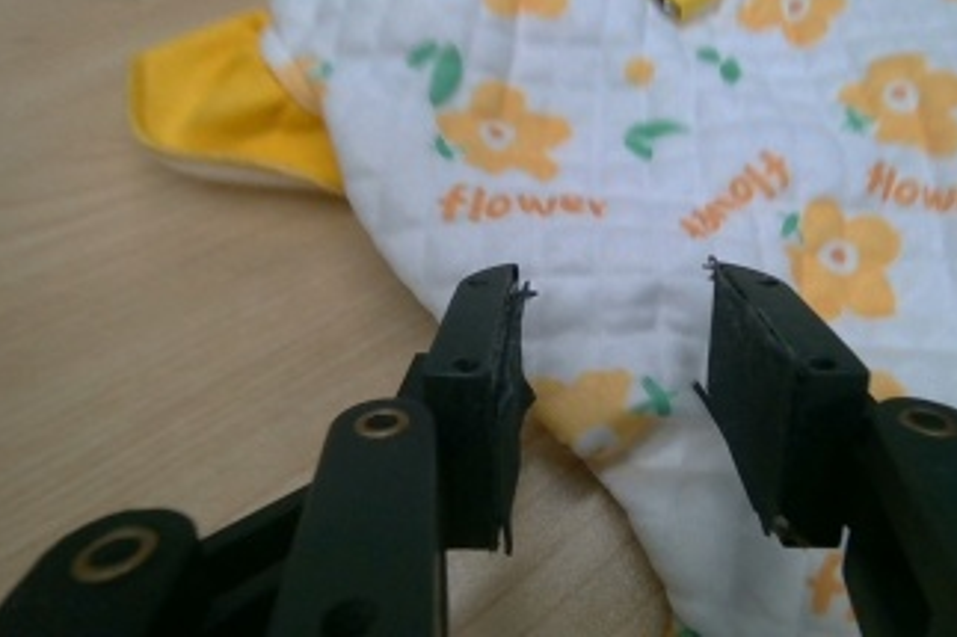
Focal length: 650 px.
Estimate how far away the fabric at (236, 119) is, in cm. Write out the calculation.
Actual size ≈ 3.8 cm
Endpoints: (156, 147), (313, 94)
Size in the image = √((313 - 156)² + (147 - 94)²) = 166 px
Distance = focal length · actual size / size in the image = 650 · 3.8 / 166 = 14.9 cm
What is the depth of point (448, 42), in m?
0.15
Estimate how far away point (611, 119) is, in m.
0.15
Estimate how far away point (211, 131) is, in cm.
14.9
